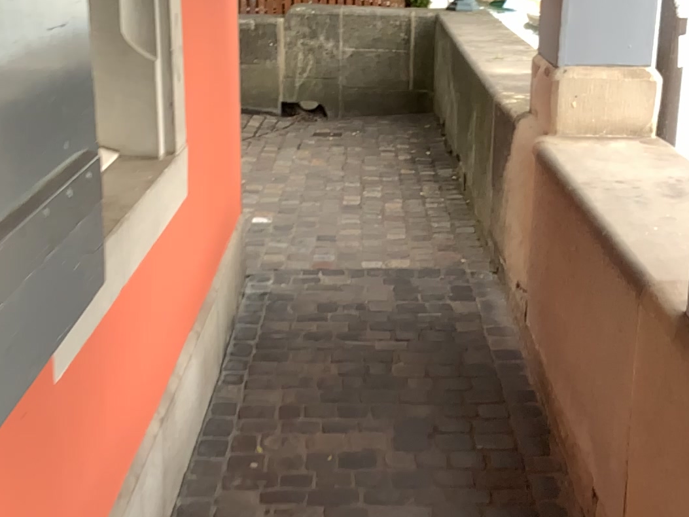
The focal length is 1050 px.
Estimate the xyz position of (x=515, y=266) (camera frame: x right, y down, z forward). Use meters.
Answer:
(0.62, 0.03, 3.78)

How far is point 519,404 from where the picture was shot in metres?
3.06

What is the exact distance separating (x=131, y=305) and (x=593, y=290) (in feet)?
3.55

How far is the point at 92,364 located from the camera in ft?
6.08

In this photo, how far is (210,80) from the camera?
2.95m

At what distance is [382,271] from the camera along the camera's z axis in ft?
13.8

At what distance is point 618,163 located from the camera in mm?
2952

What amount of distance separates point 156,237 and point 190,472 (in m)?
0.68

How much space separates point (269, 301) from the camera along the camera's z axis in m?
3.84

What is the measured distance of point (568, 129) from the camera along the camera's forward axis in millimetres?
3358

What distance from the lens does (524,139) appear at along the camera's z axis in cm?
370

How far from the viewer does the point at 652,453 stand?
194 cm

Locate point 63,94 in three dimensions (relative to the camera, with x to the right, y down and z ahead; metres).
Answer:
(-0.38, -0.22, 1.41)

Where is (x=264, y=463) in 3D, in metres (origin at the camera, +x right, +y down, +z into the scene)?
(-0.20, 0.52, 2.73)
